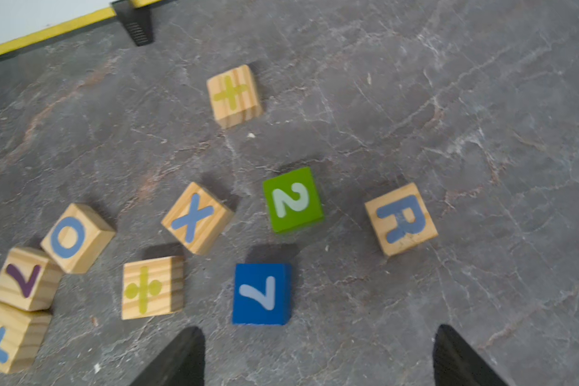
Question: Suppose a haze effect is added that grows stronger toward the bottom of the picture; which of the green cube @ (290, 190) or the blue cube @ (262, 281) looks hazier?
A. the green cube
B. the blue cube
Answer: B

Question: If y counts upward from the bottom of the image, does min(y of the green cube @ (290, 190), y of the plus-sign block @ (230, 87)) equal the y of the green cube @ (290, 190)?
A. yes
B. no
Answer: A

